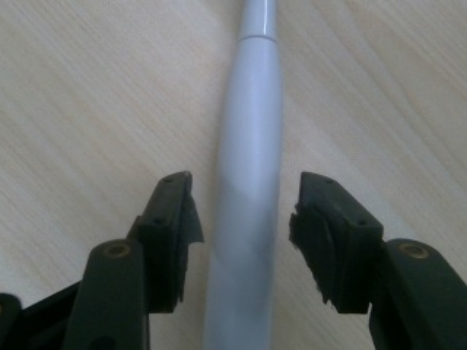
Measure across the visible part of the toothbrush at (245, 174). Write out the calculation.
Real span ≈ 2.0 cm
Edge pixels: (217, 173), (277, 177)
Span in pixels = sqrt((277 - 217)^2 + (177 - 173)^2) = 60 px
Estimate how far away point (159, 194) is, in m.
0.087
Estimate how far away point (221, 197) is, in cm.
10.4
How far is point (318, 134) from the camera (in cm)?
14.4
